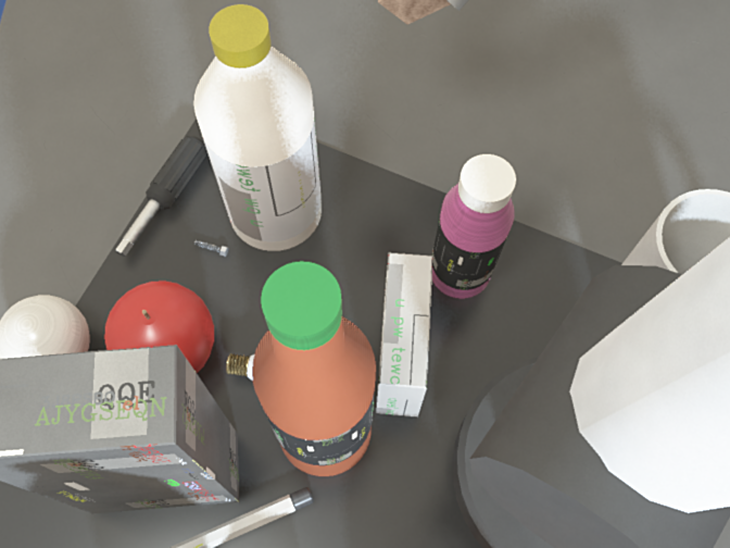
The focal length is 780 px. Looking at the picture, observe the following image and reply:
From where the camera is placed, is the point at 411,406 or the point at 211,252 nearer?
the point at 411,406

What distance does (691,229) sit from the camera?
1.604 feet

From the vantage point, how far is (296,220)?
20.55 inches

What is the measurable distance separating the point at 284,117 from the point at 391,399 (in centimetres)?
17.8

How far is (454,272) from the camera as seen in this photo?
0.50 metres

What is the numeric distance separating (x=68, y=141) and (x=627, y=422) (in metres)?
0.47

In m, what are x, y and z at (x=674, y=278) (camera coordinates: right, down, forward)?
(0.137, 0.002, 0.352)

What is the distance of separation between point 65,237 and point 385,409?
0.863 feet

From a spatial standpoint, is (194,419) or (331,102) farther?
(331,102)

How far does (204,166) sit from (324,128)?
95mm

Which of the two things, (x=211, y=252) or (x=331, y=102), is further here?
(x=331, y=102)

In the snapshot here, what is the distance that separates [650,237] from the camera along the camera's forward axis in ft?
1.48

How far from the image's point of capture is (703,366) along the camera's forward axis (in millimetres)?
223

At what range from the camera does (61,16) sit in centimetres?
63.8

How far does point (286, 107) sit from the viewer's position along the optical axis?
1.393 ft

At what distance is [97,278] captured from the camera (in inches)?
21.40

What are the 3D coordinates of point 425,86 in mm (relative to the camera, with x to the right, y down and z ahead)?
(47, -147, 613)
